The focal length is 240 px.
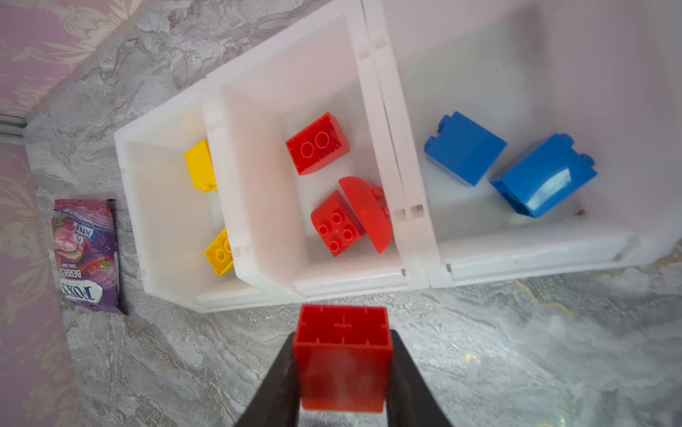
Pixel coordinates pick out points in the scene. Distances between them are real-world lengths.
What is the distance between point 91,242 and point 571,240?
0.526 metres

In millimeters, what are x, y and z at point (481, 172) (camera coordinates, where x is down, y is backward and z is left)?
(-22, -157, -90)

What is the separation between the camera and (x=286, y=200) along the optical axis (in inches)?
8.77

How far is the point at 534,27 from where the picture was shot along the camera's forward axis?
0.554 ft

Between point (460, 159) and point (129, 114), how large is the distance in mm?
426

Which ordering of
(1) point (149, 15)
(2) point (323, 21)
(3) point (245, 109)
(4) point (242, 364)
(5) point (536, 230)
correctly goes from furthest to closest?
(1) point (149, 15), (4) point (242, 364), (3) point (245, 109), (5) point (536, 230), (2) point (323, 21)

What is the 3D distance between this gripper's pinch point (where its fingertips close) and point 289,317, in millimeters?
185

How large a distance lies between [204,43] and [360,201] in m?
0.264

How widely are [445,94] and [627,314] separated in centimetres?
19.1

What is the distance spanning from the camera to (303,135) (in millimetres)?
213

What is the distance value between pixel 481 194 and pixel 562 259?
63 mm

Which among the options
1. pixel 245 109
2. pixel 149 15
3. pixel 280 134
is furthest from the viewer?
pixel 149 15

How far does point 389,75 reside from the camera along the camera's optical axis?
13.1cm

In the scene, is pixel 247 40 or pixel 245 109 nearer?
pixel 245 109

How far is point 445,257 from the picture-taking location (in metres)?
0.159

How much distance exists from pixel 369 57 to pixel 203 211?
243 mm

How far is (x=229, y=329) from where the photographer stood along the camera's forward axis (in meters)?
0.291

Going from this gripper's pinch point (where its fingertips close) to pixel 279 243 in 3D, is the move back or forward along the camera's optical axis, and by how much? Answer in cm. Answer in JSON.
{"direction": "forward", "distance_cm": 10.5}

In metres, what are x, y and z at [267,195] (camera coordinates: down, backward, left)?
(-0.010, -0.198, 0.062)

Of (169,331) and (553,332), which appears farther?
(169,331)

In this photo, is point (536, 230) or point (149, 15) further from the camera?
point (149, 15)

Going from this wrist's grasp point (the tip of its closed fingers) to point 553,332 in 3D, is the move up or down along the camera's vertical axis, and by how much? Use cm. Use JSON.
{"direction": "down", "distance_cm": 3.6}

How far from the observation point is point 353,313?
8.4cm

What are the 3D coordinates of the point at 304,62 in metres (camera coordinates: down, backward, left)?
(-0.097, -0.170, 0.027)

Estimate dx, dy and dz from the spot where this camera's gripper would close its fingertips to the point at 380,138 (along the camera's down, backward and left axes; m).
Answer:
(-0.087, -0.041, -0.022)

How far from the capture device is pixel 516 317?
0.186 meters

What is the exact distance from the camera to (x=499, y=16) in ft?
0.572
